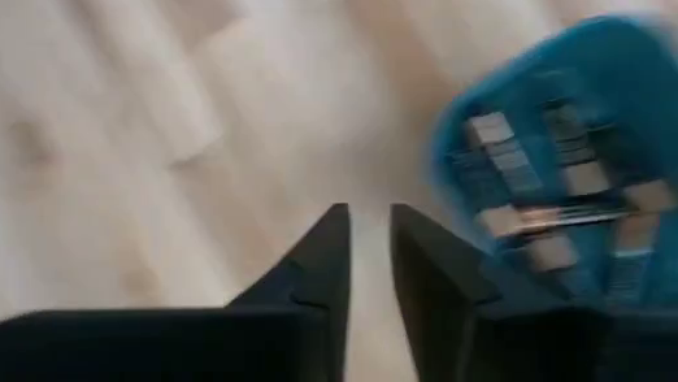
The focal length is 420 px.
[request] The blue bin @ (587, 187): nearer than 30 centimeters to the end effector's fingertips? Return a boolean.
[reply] True
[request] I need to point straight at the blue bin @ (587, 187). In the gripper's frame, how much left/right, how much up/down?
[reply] Right: 11.7 centimeters and down: 3.6 centimeters
